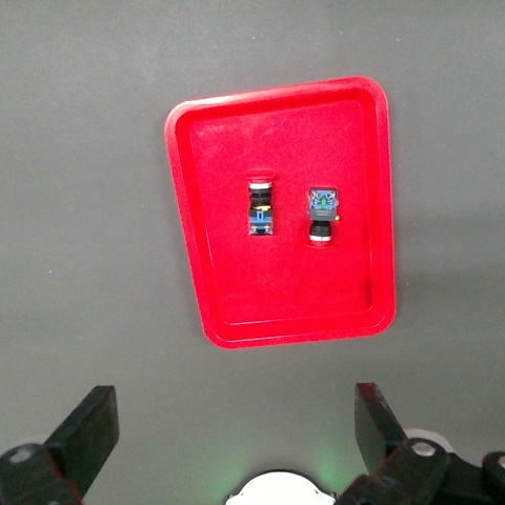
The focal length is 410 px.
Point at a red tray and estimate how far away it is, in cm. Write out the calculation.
Pixel: (275, 288)
Endpoints: (272, 89), (307, 340)
Apparent size = sqrt((307 - 272)**2 + (340 - 89)**2) = 253 px
True size ~ 33.2 cm
Depth = focal length * true size / apparent size = 410 * 33.2 / 253 = 53.8 cm
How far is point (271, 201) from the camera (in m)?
0.538
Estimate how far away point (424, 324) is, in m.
0.586
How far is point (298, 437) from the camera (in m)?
0.657
